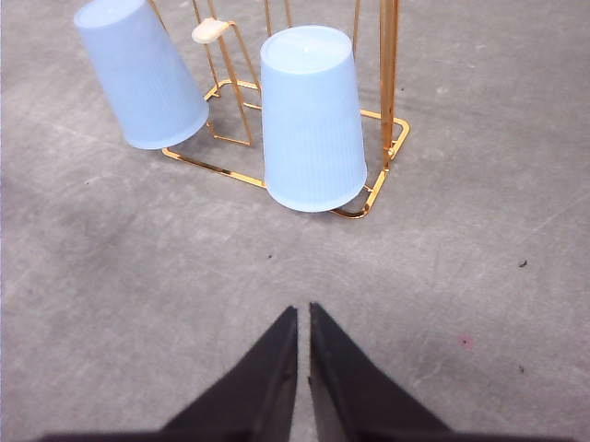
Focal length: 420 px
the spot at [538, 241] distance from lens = 32.0 centimetres
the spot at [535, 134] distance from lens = 38.3 centimetres
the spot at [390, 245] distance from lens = 33.5 centimetres
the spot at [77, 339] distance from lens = 32.0 centimetres
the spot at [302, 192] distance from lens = 30.0 centimetres
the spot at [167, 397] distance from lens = 28.6 centimetres
